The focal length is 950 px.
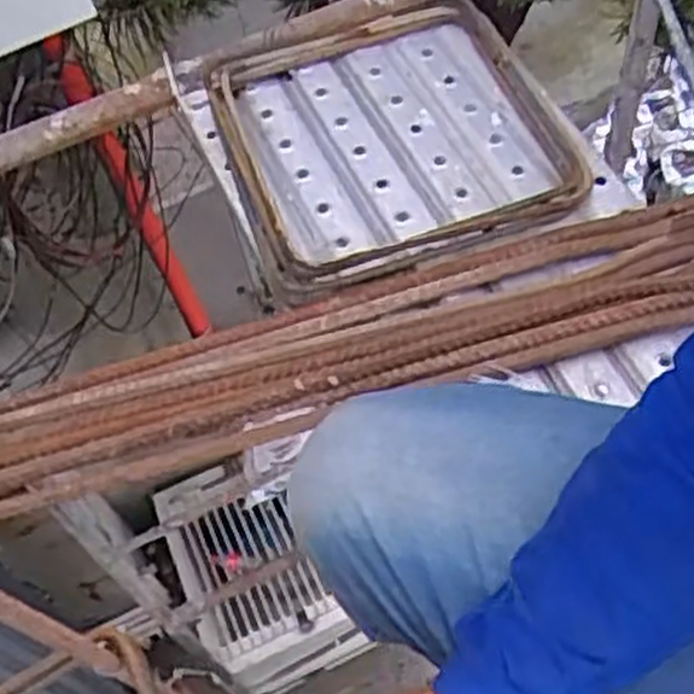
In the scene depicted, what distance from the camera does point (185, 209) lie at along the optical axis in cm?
279.8

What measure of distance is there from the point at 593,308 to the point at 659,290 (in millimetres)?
65

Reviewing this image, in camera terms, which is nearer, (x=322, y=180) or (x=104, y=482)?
(x=104, y=482)

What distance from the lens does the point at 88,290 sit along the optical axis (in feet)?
7.60

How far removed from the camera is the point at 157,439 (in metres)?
0.86

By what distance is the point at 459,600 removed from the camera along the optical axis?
1.796ft

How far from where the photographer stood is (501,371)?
87.3 cm

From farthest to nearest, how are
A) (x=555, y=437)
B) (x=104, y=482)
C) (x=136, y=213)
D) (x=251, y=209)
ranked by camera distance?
(x=136, y=213) > (x=251, y=209) > (x=104, y=482) > (x=555, y=437)

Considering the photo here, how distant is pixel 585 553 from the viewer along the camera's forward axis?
0.46 meters

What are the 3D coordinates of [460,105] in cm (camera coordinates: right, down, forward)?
(12.7, -27.0, 104.4)

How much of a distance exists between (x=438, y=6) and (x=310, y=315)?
1.474 feet

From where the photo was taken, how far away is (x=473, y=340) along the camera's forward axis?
2.875 ft

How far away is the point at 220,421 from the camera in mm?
867

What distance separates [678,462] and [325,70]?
30.61 inches

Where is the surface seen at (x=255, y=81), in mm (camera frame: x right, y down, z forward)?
(-107, -309, 1087)

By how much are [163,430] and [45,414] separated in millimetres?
126

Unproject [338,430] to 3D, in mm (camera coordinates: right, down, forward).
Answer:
(-5, 54, 626)

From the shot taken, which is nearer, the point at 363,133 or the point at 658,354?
the point at 658,354

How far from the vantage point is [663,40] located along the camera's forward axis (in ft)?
4.70

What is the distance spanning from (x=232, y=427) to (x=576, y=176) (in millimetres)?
422

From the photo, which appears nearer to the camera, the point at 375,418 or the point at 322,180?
the point at 375,418

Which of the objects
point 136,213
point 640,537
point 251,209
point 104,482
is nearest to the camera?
point 640,537

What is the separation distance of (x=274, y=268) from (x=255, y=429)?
0.17m
